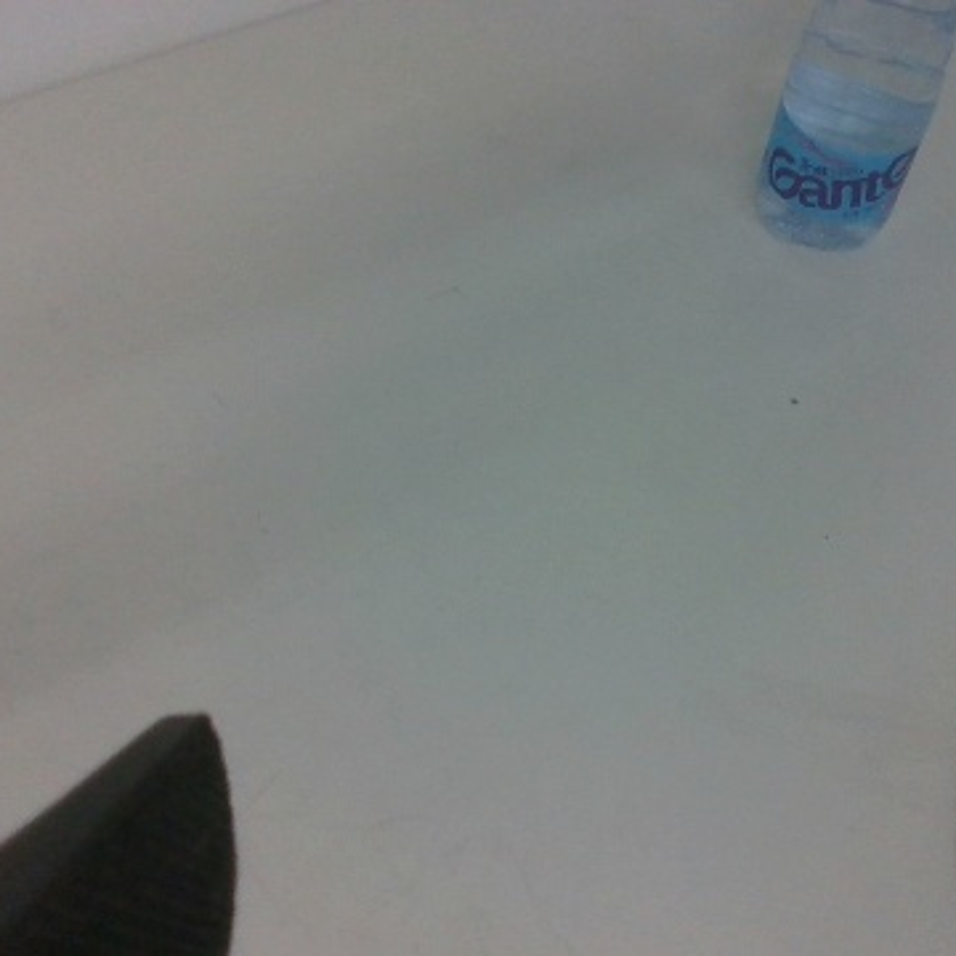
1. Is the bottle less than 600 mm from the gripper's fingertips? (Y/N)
Y
